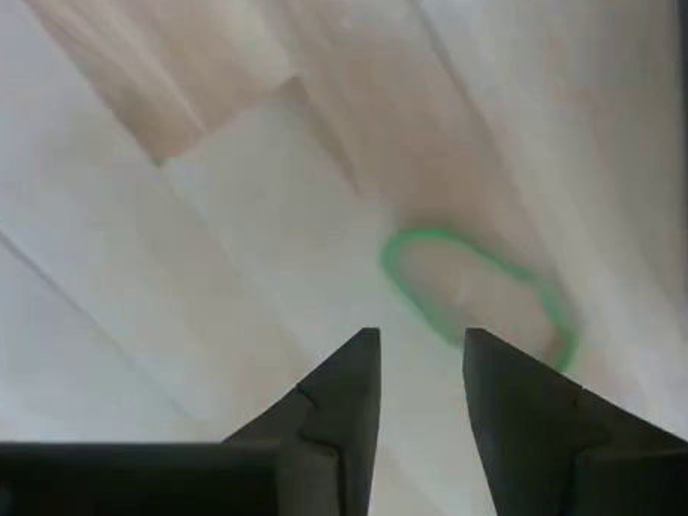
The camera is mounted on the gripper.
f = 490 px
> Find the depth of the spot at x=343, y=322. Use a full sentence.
In camera coordinates, the spot at x=343, y=322 has a depth of 5.8 inches.
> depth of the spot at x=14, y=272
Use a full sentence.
The spot at x=14, y=272 is at a depth of 5.3 inches.
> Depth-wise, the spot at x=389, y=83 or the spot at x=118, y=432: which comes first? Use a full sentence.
Between the spot at x=389, y=83 and the spot at x=118, y=432, the lens is nearest to the spot at x=389, y=83.
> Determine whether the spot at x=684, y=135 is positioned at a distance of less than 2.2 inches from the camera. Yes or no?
no
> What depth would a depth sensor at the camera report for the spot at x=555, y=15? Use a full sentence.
The camera is separated from the spot at x=555, y=15 by 4.7 inches.
